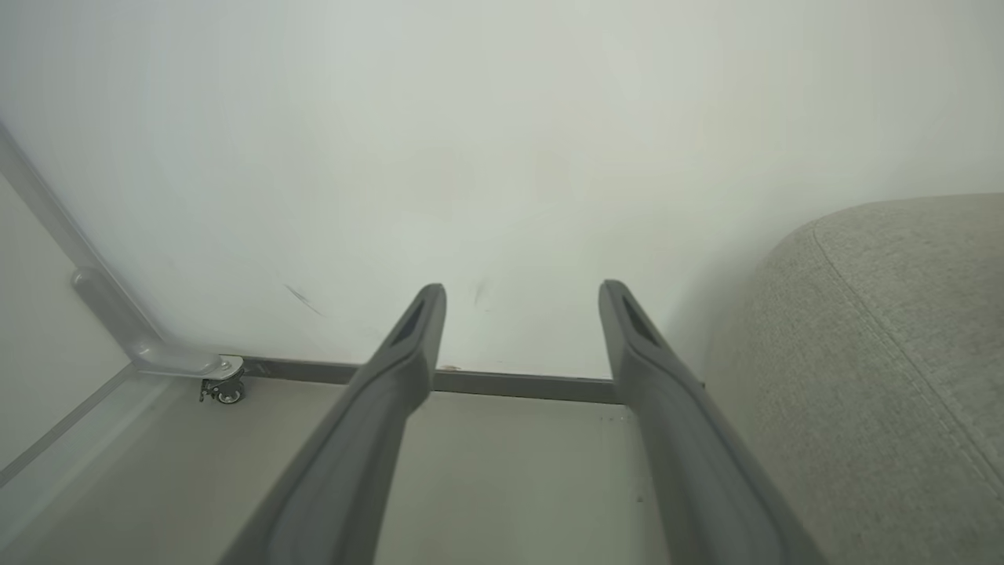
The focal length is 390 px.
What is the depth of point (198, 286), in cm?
55.8
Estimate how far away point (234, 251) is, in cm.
50.3
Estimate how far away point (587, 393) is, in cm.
52.0
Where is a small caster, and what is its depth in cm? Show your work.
Pixel: (224, 389)
Edge pixels: (200, 390), (244, 386)
Span in pixels = √((244 − 200)² + (390 − 386)²) = 44 px
Actual span ≈ 6.5 cm
Depth = focal length × actual span / span in pixels = 390 × 6.5 / 44 = 57.6 cm
